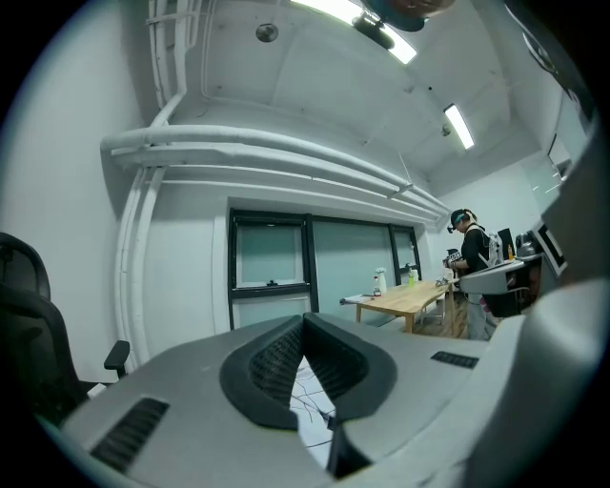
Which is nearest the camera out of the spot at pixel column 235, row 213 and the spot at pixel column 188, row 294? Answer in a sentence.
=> Comparing the spot at pixel column 235, row 213 and the spot at pixel column 188, row 294, the smaller distance from the camera belongs to the spot at pixel column 188, row 294.
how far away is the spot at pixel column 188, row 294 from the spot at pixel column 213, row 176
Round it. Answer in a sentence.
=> Going straight from the spot at pixel column 213, row 176 to the spot at pixel column 188, row 294 covers 105 cm.
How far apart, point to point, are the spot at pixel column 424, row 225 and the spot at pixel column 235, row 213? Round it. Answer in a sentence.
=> The distance of the spot at pixel column 424, row 225 from the spot at pixel column 235, row 213 is about 350 cm.
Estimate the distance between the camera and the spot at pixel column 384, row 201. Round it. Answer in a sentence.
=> The depth of the spot at pixel column 384, row 201 is 199 cm.
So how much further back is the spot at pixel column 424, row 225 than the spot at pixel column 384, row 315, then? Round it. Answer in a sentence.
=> The camera's distance to the spot at pixel column 424, row 225 is greater than its distance to the spot at pixel column 384, row 315 by 53 cm.
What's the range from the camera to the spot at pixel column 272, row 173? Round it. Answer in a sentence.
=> The range from the camera to the spot at pixel column 272, row 173 is 130 cm.
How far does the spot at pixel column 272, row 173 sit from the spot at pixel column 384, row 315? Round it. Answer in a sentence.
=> The spot at pixel column 384, row 315 and the spot at pixel column 272, row 173 are 258 cm apart.
